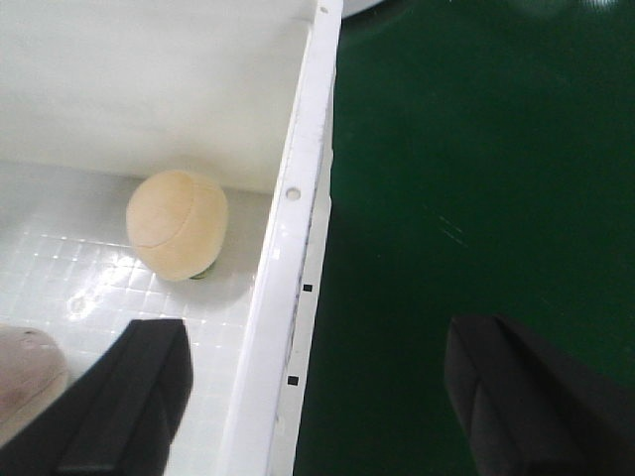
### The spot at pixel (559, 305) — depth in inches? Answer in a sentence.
It's about 14.4 inches away.

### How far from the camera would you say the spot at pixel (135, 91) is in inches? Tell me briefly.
Close to 13.5 inches.

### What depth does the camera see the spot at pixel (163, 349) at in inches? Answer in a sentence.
It's 3.8 inches away.

